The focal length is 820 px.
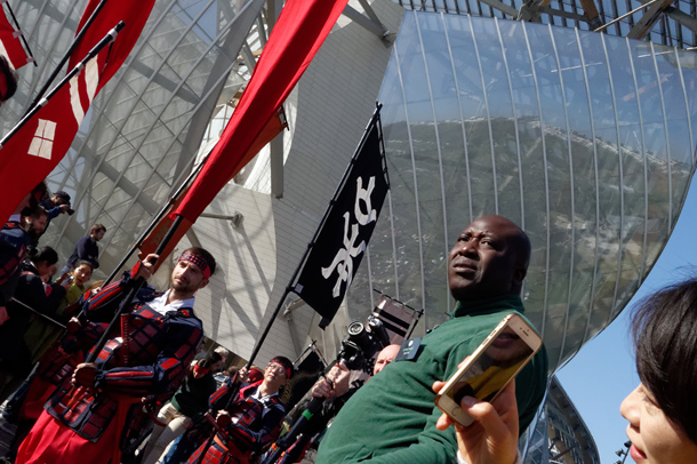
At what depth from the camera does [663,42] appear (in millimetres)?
26797

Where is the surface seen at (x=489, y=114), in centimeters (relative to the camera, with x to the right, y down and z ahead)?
(351, -291, 2041)

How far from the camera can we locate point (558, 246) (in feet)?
69.5

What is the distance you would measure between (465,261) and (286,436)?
91.5 inches

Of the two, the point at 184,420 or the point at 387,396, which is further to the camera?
the point at 184,420

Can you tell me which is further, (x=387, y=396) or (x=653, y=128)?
(x=653, y=128)

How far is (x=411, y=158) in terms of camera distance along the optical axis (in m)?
20.1

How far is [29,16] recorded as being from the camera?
56.4 ft

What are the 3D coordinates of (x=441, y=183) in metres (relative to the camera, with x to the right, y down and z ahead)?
(2.30, -1.20, 20.28)

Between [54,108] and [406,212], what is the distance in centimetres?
1543

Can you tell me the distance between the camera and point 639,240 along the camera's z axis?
22.0 m

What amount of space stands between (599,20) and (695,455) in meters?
26.5

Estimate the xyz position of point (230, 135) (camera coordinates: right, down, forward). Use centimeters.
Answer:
(-70, -57, 490)

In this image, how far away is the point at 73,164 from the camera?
1745 centimetres

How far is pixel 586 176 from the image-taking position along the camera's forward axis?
69.7 feet

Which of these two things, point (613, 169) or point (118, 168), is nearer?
point (118, 168)

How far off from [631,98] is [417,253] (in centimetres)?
690

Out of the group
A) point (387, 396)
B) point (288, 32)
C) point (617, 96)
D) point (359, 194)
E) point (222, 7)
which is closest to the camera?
point (387, 396)

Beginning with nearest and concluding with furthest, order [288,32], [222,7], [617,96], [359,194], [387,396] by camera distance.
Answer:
[387,396] < [288,32] < [359,194] < [222,7] < [617,96]

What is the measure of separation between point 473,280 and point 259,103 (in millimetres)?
2662

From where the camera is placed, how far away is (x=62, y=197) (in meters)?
10.6

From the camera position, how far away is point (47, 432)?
408 centimetres

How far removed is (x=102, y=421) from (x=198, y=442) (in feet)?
13.3
